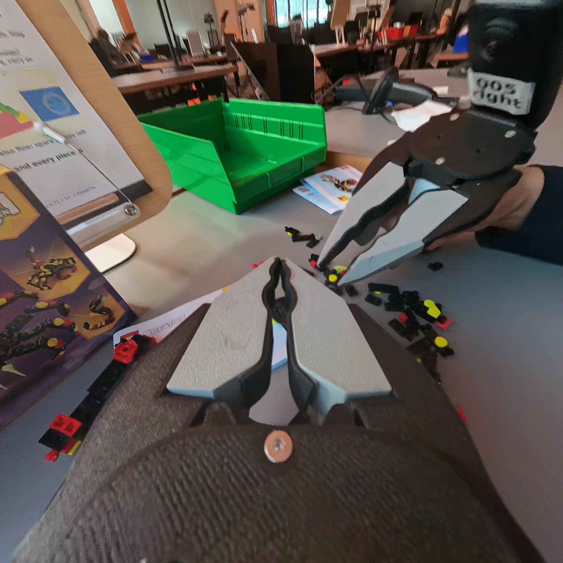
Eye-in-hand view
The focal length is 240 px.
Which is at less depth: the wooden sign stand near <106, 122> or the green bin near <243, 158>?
The wooden sign stand

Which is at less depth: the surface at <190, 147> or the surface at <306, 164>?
The surface at <190, 147>

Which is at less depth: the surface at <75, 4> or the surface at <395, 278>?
The surface at <395, 278>

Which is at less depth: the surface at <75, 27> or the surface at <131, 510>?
The surface at <131, 510>

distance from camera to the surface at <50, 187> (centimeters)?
20.8 centimeters

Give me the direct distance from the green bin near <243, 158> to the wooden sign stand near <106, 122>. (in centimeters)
32.4 centimeters

